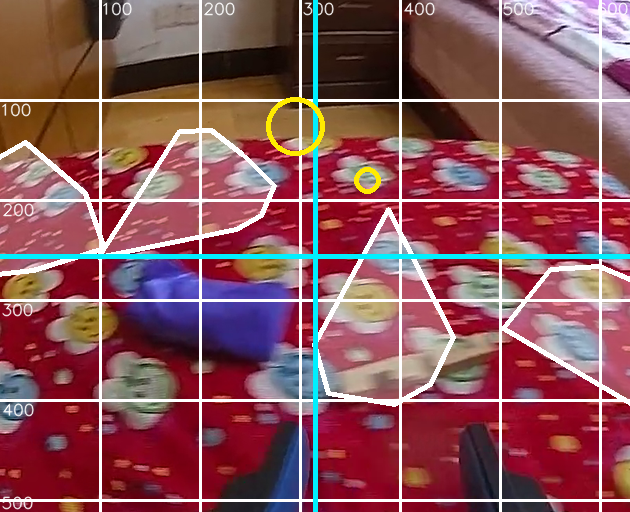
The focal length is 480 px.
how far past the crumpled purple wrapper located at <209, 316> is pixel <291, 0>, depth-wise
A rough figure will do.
122 cm.

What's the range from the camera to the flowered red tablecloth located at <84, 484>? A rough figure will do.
17 cm.

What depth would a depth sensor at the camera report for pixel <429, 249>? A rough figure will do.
28 cm.

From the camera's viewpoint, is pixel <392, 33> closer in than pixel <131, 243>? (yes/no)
No.

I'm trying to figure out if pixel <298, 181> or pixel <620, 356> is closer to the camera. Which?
Pixel <620, 356>.

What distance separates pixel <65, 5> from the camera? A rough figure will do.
95 cm.

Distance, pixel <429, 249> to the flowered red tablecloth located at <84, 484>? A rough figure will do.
22 cm.

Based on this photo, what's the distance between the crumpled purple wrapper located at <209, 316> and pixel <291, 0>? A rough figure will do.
150 cm.

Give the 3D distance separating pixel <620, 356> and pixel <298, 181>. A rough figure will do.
23 cm.

